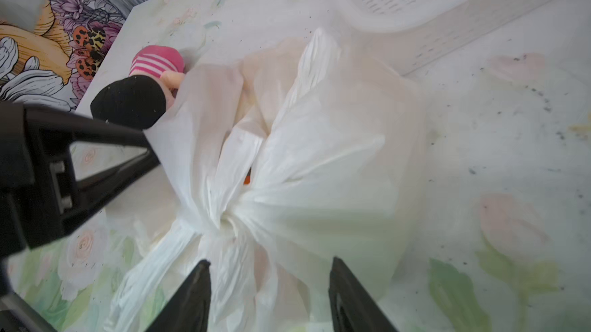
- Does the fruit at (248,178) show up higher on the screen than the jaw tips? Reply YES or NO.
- YES.
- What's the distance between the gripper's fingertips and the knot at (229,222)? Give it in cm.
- ~3.9 cm.
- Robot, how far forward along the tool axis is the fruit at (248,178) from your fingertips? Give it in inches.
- ~1.7 in.
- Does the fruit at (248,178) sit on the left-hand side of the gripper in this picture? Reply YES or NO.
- YES.
